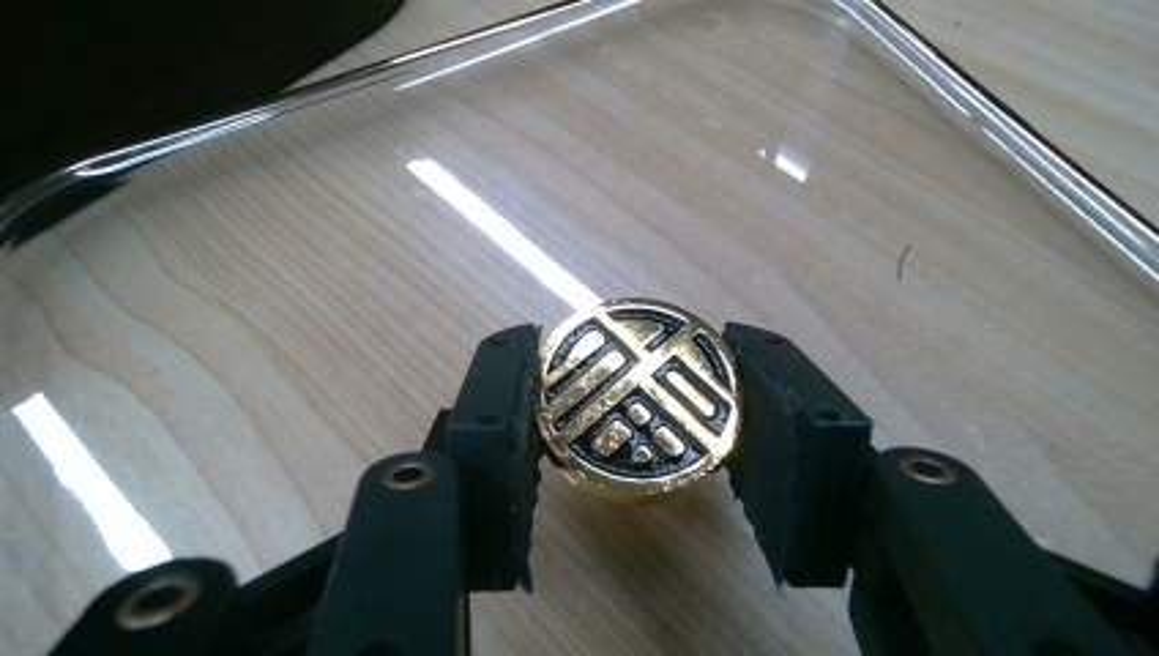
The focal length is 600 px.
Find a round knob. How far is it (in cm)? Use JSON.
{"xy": [643, 400], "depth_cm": 8.4}
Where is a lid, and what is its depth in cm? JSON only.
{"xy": [848, 165], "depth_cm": 15.6}
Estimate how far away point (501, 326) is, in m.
0.137
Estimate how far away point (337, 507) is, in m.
0.119
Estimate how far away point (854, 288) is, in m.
0.138
